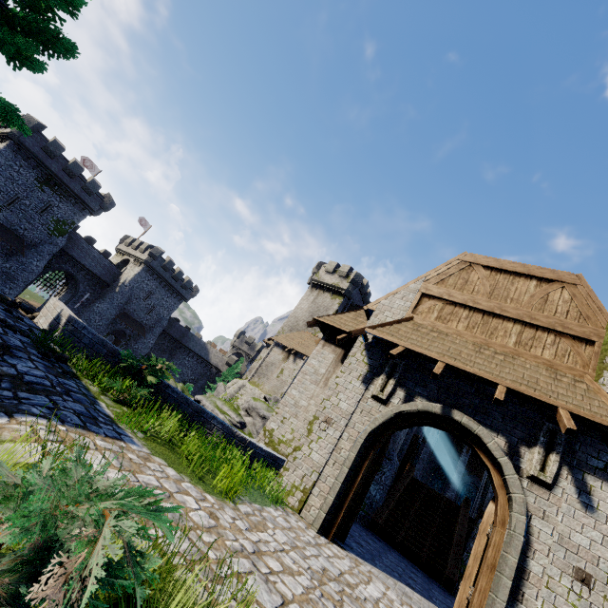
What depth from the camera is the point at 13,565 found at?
1.43m

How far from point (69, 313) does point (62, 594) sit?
9.97 m

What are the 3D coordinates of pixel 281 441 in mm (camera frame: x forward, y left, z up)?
(11438, 840, -5165)

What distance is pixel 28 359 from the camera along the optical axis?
16.9ft

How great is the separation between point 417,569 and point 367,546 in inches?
172

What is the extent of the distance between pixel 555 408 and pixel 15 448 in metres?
8.64

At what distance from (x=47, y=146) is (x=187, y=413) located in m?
41.3

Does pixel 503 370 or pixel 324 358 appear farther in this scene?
pixel 324 358

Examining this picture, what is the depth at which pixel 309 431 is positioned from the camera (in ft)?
27.2

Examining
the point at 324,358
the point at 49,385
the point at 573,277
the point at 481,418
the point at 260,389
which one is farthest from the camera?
the point at 260,389

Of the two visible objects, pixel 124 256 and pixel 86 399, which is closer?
pixel 86 399

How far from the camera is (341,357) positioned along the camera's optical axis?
1263cm

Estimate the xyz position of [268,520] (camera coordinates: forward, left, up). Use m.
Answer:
(5.47, 0.64, -3.89)

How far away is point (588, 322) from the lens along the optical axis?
7.71 meters

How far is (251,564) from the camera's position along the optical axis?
3.51 meters

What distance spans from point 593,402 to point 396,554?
956cm

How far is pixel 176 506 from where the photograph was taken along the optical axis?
2.01 m

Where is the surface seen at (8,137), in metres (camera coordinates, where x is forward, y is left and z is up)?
(32.47, 31.61, 17.81)

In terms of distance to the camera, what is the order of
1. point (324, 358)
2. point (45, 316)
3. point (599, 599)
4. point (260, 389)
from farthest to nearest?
point (260, 389) → point (324, 358) → point (45, 316) → point (599, 599)

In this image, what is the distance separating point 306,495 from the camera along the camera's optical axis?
293 inches

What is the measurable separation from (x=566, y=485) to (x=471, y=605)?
296 centimetres

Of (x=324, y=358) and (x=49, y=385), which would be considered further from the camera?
(x=324, y=358)

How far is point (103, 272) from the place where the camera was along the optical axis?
4550 centimetres
